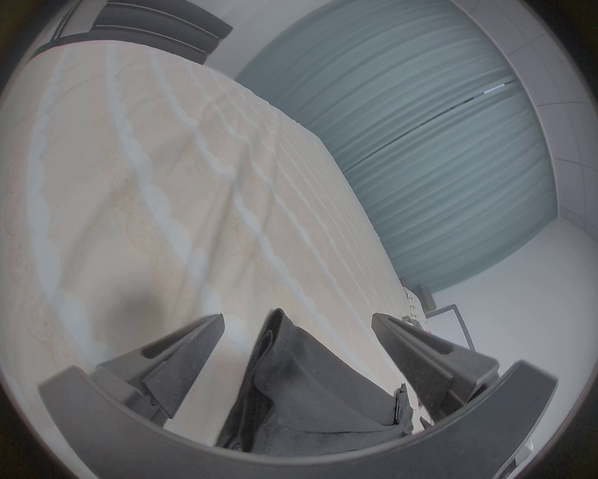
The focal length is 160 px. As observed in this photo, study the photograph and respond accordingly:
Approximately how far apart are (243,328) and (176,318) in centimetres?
4.7

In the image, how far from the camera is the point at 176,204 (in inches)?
3.91

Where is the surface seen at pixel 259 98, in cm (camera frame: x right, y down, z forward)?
(-12.7, -46.6, 42.2)

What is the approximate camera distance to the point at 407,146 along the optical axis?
113.6 centimetres

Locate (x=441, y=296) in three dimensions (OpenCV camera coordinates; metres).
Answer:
(1.720, 0.685, 1.474)

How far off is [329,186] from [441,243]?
1592 mm

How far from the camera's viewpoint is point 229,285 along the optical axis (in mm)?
111

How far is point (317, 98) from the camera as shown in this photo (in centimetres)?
123.9

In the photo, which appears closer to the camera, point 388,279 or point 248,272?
point 248,272

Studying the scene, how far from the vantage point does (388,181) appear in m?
1.31

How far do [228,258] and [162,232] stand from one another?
52 millimetres

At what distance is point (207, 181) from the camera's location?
0.13 m

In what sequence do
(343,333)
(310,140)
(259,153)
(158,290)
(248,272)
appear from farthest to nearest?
1. (310,140)
2. (259,153)
3. (343,333)
4. (248,272)
5. (158,290)

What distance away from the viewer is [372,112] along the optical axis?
113.4cm

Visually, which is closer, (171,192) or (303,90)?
(171,192)

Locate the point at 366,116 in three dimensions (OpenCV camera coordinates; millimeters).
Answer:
(614, -1105, 1163)

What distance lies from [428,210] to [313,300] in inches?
65.42

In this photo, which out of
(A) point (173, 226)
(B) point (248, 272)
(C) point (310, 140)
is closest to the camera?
(A) point (173, 226)

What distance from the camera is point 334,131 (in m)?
1.31

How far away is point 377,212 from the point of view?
1.45 metres

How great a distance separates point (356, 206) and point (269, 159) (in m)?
0.75

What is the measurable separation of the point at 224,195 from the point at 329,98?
1713mm

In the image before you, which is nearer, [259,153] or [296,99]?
[259,153]
